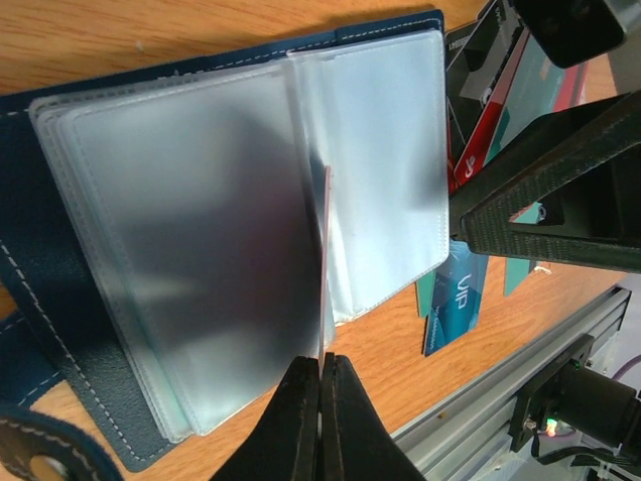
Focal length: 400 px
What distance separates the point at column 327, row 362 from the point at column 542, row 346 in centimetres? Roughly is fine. 38 cm
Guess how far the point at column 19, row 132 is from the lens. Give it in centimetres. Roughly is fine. 8 cm
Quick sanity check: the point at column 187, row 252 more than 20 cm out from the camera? No
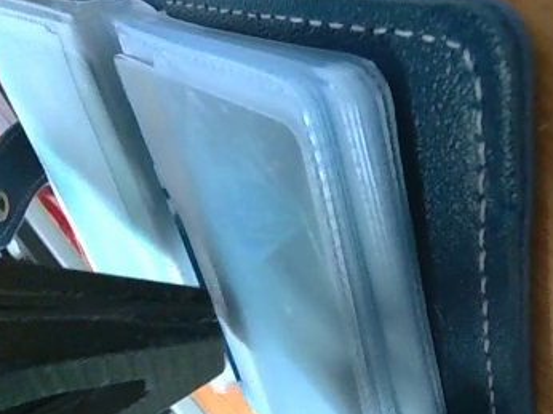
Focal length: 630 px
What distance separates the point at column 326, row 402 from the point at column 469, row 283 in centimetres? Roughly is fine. 4 cm
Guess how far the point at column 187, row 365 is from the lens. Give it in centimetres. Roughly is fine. 11 cm
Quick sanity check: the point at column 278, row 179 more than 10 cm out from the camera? No
